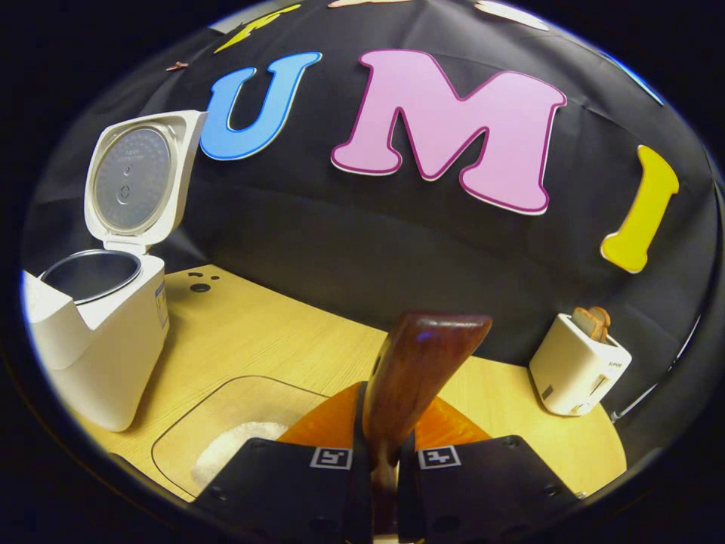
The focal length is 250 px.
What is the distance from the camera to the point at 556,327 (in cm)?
36.6

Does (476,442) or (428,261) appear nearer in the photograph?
(476,442)

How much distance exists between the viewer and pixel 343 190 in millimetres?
402

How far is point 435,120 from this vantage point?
0.295 metres

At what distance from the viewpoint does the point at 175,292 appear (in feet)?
1.552

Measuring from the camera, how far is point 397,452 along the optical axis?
6.9 cm

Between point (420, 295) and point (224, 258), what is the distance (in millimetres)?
517

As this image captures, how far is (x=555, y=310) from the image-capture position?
1.226 feet

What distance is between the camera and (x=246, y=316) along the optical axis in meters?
0.468

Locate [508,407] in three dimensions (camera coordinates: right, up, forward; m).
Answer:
(0.256, -0.272, 0.310)

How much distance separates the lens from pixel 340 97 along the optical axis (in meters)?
0.314

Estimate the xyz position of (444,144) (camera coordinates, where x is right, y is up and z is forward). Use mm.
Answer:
(121, 223, 311)

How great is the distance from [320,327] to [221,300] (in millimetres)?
251

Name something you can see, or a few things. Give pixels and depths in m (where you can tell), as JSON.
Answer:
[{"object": "white rice cooker", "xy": [98, 341]}, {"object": "dark reddish-brown wooden spoon", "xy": [414, 378], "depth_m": 0.065}, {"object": "white toaster", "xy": [575, 366], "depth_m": 0.254}, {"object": "light wooden table", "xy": [268, 341], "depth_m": 0.410}]

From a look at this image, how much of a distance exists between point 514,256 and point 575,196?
169 mm

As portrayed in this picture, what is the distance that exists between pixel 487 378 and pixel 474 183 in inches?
16.41

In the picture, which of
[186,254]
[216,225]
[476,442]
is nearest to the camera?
[476,442]

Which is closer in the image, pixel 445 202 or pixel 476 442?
pixel 476 442
